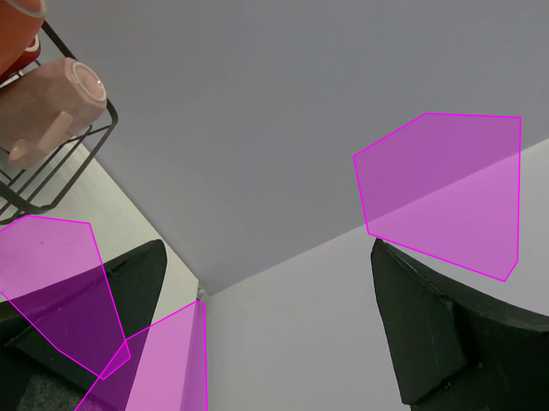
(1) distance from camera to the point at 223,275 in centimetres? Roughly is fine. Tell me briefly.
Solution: Maybe 75 centimeters.
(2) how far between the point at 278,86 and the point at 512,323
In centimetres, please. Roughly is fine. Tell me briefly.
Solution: 54 centimeters or so.
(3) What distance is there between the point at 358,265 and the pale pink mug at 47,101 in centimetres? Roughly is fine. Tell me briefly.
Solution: approx 50 centimeters
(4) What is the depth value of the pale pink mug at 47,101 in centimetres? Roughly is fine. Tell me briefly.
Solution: The depth is 38 centimeters.
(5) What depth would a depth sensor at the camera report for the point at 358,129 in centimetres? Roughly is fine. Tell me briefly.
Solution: 60 centimeters.
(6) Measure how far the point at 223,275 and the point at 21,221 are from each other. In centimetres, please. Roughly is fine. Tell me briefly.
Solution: Close to 40 centimeters.
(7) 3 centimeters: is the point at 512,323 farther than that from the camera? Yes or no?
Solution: yes
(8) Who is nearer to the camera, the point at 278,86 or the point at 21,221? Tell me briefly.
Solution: That's the point at 21,221.
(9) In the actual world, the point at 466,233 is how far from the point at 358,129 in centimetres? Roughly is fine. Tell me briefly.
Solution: It's about 24 centimeters.
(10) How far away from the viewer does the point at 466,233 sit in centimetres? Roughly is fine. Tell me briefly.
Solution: It's roughly 57 centimeters from the lens.
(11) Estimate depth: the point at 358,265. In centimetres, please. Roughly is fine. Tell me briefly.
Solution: 63 centimeters, roughly.
